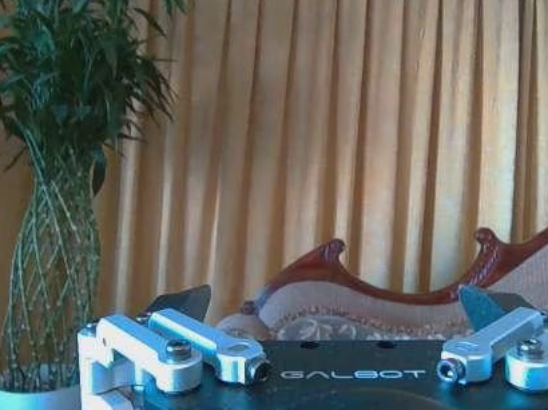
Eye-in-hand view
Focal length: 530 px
### Roughly how far is the surface at (28,214) from the surface at (98,198) in the actual scene? Say it as you would aloud.
Seventy-four centimetres

### So how far away from us is the surface at (381,263) in this picture? Say it as you would aloud.
Two hundred fifty-one centimetres

### please estimate depth for the surface at (98,198)
Say it as you would aloud.
Two hundred sixty-eight centimetres

### As seen in the photo, which lies farther from the camera: the surface at (28,214) or the surface at (182,205)?
The surface at (182,205)

### Which lies at a shorter distance from the camera: the surface at (36,0) or the surface at (6,186)?
The surface at (36,0)

### Please tell me the depth of the surface at (122,43) as seen from the camera. Say it as you would aloud.
One hundred ninety-eight centimetres

